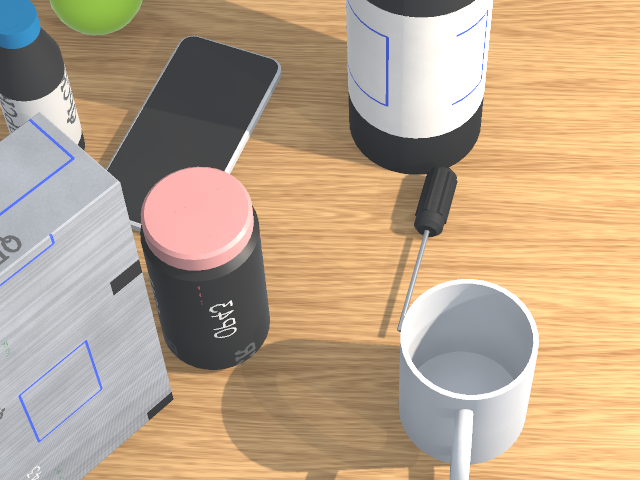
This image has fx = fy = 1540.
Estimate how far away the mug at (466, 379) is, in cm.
86.3
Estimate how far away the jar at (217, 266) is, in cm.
86.5
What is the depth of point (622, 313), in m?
0.941
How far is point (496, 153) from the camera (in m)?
1.008
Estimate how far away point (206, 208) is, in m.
0.836
